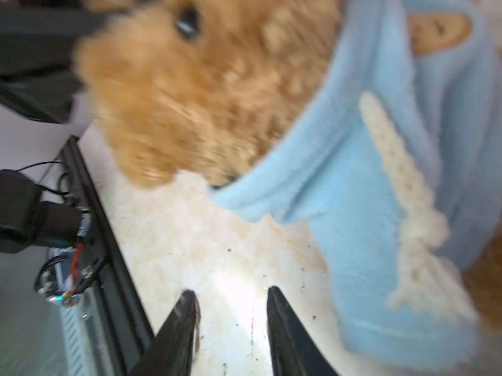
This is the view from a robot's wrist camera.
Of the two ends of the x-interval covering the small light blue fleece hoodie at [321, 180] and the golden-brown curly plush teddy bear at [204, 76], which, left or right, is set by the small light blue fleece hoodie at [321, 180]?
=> right
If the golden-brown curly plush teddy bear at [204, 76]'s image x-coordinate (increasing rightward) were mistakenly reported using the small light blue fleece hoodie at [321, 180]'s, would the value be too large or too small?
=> too large
